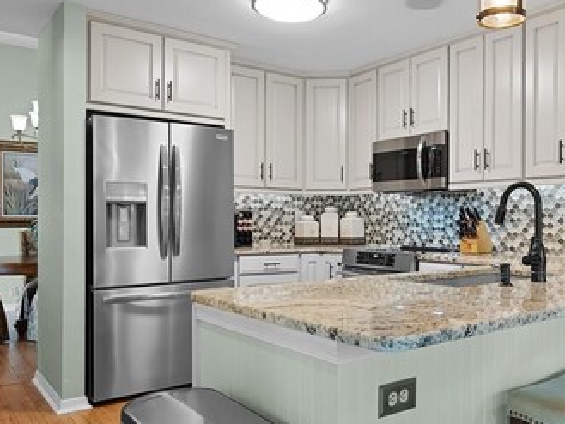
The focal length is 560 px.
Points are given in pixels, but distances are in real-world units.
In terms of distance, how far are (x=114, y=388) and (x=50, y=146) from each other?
1.65 m

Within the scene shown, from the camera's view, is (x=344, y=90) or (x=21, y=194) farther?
(x=21, y=194)

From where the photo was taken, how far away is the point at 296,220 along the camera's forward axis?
5457 millimetres

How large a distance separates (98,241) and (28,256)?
2.25 m

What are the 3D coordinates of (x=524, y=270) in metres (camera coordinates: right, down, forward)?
(1.26, 0.30, 2.77)

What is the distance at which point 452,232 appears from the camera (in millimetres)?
4432

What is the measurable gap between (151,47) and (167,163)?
32.1 inches

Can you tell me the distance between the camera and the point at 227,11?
3692 mm

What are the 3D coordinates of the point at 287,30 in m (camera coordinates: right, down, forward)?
(0.05, -1.29, 4.04)

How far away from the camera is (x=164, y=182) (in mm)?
3923

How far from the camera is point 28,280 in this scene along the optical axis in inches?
255

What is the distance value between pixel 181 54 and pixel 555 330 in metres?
3.25

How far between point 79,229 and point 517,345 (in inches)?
113

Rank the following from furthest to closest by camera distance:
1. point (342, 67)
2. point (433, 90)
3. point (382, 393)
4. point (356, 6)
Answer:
point (342, 67)
point (433, 90)
point (356, 6)
point (382, 393)

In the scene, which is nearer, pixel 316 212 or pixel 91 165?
pixel 91 165

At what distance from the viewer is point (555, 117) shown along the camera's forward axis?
127 inches

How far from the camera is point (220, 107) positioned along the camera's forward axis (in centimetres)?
430

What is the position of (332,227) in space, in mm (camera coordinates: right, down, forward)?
(482, 145, 5228)

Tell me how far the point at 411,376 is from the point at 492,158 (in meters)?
2.58

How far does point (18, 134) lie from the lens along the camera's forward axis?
721cm

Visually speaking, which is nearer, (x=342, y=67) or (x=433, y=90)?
(x=433, y=90)

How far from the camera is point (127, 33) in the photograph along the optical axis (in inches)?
155

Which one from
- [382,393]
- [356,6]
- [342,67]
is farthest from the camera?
[342,67]
